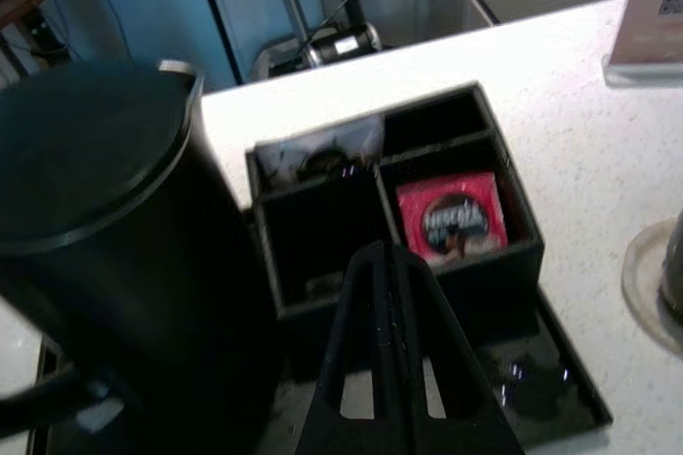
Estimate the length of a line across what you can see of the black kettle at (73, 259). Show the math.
Actual size ~ 20.4 cm
Edges: (40, 426), (114, 63)
Size in the image = sqrt((114 - 40)**2 + (426 - 63)**2) = 370 px
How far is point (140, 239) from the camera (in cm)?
22.3
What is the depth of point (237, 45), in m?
1.604
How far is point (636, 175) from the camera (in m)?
0.416
